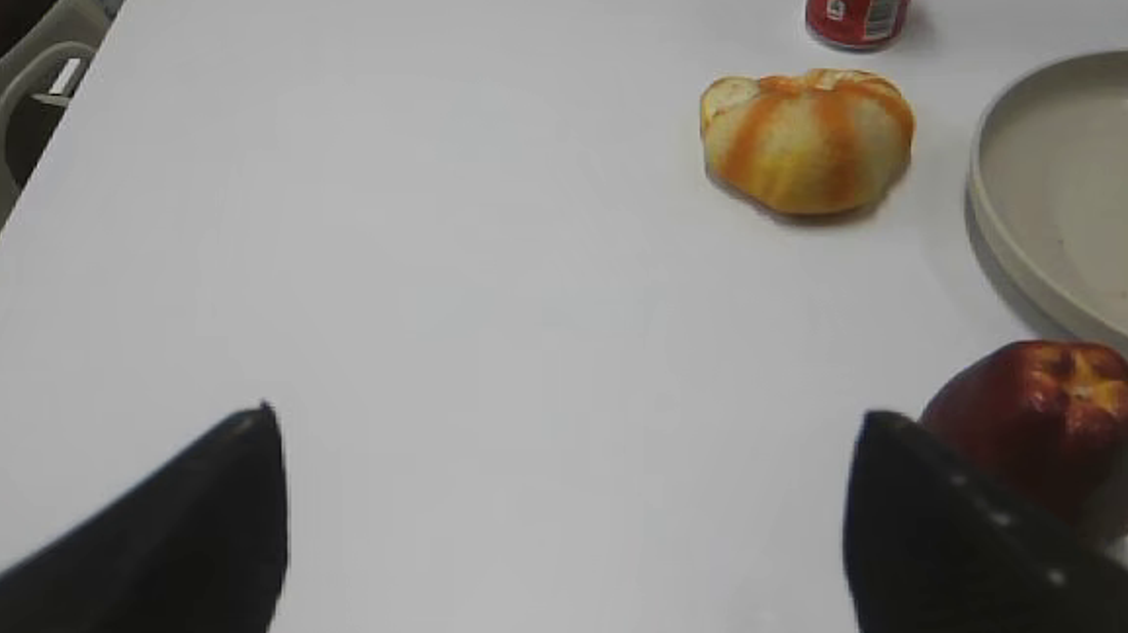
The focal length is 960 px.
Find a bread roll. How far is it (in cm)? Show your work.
Location: (810, 139)
Edge pixels: (702, 143), (911, 143)
Apparent span = 911 - 702 = 209 px
Real span ≈ 10.0 cm
Distance from the camera = focal length × real span / apparent span = 960 × 10.0 / 209 = 45.9 cm
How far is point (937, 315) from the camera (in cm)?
43.5
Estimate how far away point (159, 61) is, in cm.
58.3
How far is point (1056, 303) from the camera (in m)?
0.40
